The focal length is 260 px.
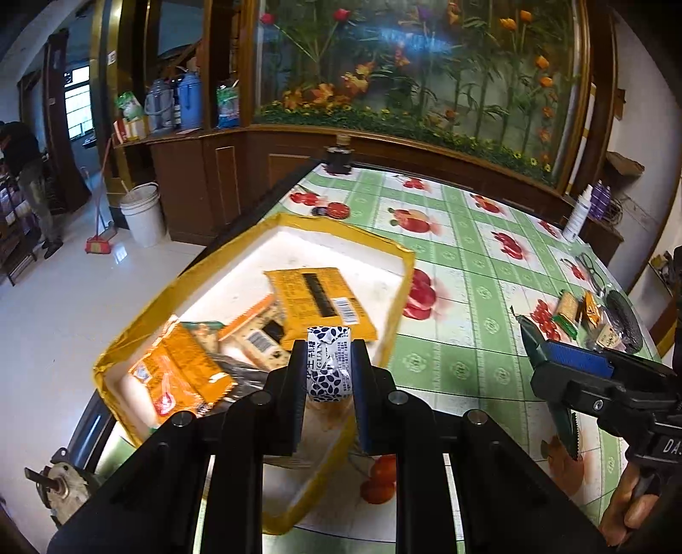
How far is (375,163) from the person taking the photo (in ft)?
3.912

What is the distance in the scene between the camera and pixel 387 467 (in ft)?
0.508

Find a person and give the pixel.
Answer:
(26, 179)

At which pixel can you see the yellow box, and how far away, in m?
[341, 232], 0.314 m

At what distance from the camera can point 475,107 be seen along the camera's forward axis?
957mm

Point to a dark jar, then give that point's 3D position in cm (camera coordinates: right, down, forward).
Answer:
(339, 158), at (2.7, -27.8, 55.9)

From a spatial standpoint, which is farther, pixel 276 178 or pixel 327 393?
pixel 276 178

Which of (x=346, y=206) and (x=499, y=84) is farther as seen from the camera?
(x=499, y=84)

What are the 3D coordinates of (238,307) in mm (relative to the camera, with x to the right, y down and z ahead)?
(-89, 27, 251)

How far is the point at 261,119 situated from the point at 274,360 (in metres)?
1.392

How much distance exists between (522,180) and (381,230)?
1.192 m

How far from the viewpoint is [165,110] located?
105.0 cm

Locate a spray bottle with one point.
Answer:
(576, 213)

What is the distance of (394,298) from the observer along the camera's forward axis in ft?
0.927

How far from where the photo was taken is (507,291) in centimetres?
31.2

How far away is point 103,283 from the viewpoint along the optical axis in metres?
1.256

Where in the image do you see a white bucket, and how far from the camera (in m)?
(143, 213), 1.399 m

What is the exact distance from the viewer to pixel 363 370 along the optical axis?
9.3 centimetres

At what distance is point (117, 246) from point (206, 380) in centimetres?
211.1

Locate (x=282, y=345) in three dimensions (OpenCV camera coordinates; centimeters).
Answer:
(-3.4, 4.9, 19.1)

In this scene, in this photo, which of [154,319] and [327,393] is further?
[154,319]

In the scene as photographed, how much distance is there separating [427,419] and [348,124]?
1340 mm
